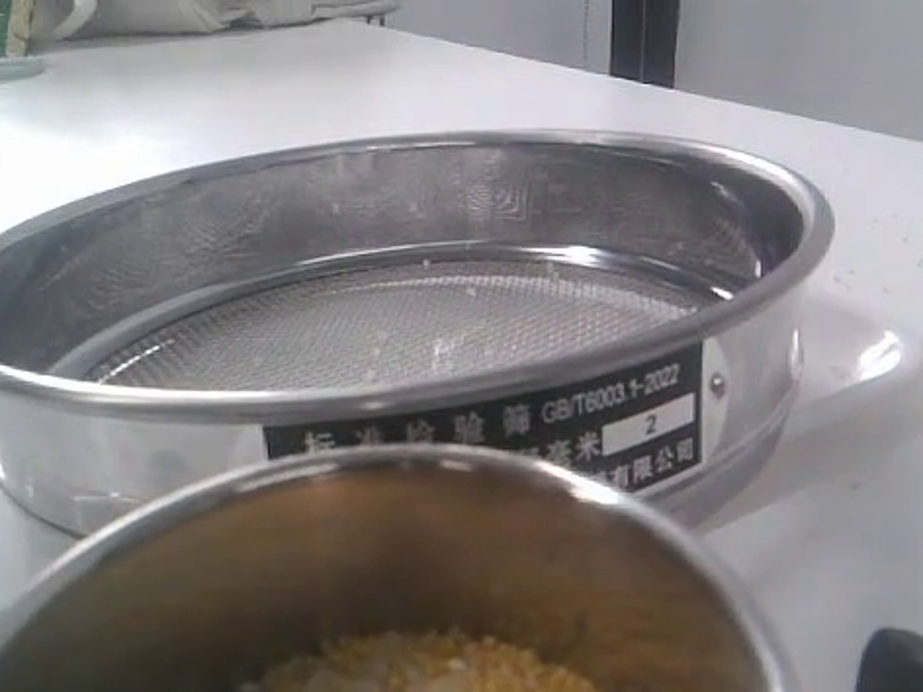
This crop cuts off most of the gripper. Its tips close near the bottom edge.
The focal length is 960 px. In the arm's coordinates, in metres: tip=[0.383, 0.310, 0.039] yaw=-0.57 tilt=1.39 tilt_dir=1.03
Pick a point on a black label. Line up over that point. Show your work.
Black label: pixel (624, 429)
Going straight down, the gripper lands at: (468, 684)
Offset right in the picture ≈ 0.027 m
Offset up in the picture ≈ 0.053 m
Picture right, in the arm's axes = (cos(yaw), sin(yaw)) = (cos(-0.57), sin(-0.57)) = (0.842, -0.540)
Picture up, in the arm's axes = (-sin(yaw), cos(yaw)) = (0.540, 0.842)
Move = offset right × picture right + offset up × picture up = 0.027 × (0.842, -0.540) + 0.053 × (0.540, 0.842) = (0.051, 0.030) m
New position = tip + move = (0.383, 0.310) + (0.051, 0.030) = (0.434, 0.340) m
Distance to move = √(0.051² + 0.030²) = 0.059 m
Lined up to begin with (within 0.02 m)? 0.059 ≥ 0.02, so no
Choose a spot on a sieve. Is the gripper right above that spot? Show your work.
Sieve: pixel (577, 302)
Going straight down, the gripper lands at: (468, 684)
Offset right in the picture ≈ 0.032 m
Offset up in the picture ≈ 0.204 m
Picture right, in the arm's axes = (cos(yaw), sin(yaw)) = (cos(-0.57), sin(-0.57)) = (0.842, -0.540)
Picture up, in the arm's axes = (-sin(yaw), cos(yaw)) = (0.540, 0.842)
Move = offset right × picture right + offset up × picture up = 0.032 × (0.842, -0.540) + 0.204 × (0.540, 0.842) = (0.137, 0.154) m
New position = tip + move = (0.383, 0.310) + (0.137, 0.154) = (0.520, 0.464) m
Distance to move = √(0.137² + 0.154²) = 0.206 m
Lined up (within 0.02 m)? 0.206 ≥ 0.02, so no
